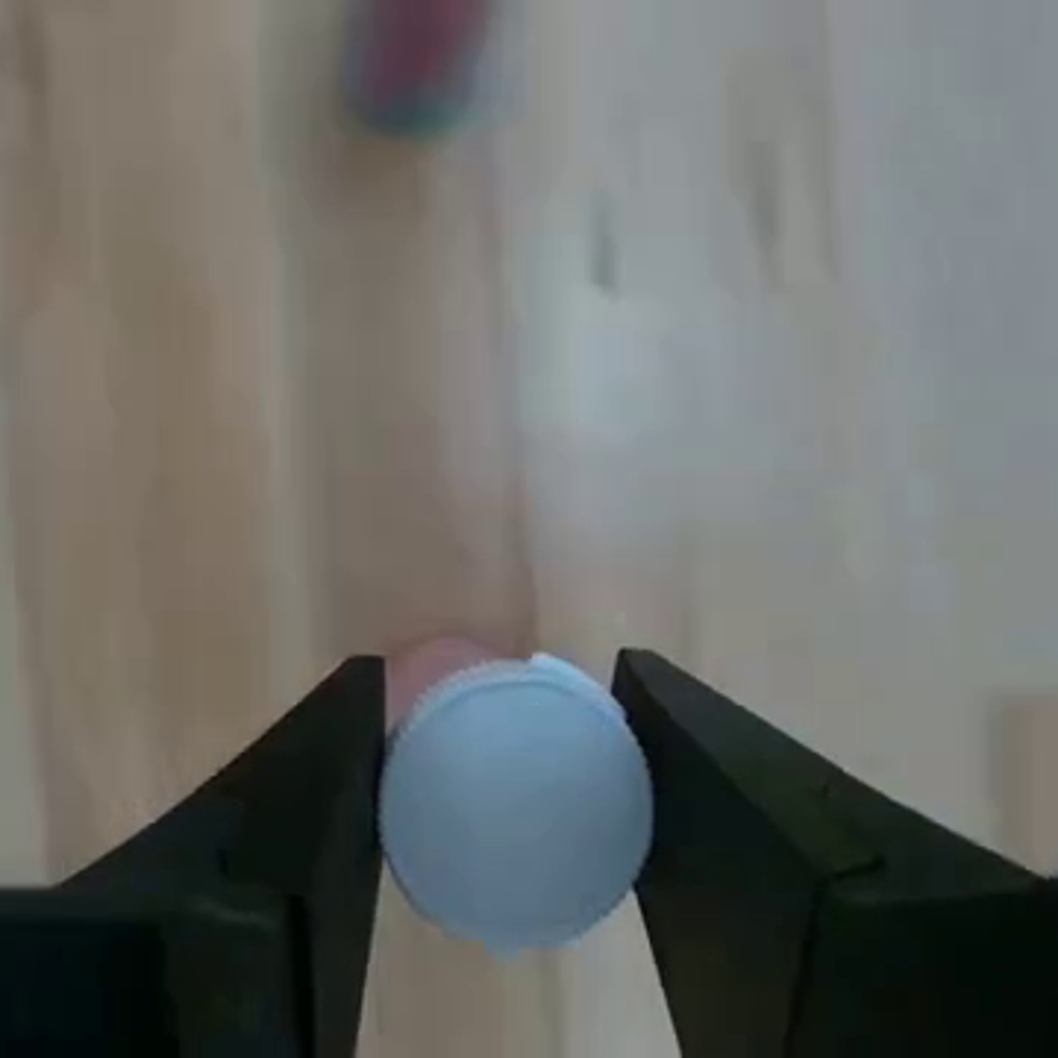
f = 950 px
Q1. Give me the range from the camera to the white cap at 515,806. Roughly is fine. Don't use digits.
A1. nine centimetres

